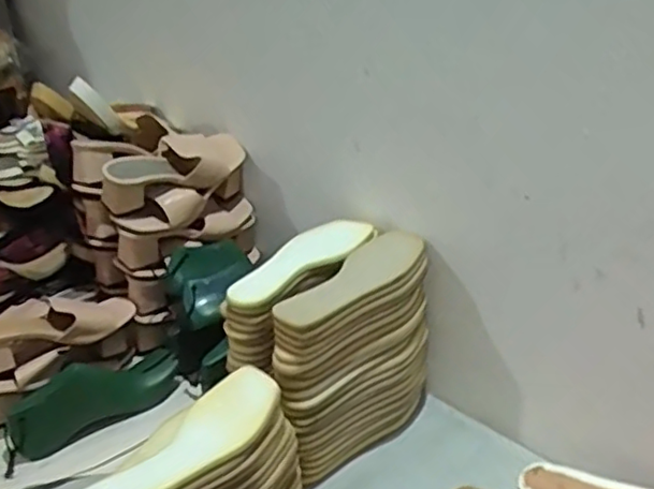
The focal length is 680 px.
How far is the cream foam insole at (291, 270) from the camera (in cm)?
84.3
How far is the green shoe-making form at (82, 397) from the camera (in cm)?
92.3
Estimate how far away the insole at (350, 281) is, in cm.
80.2
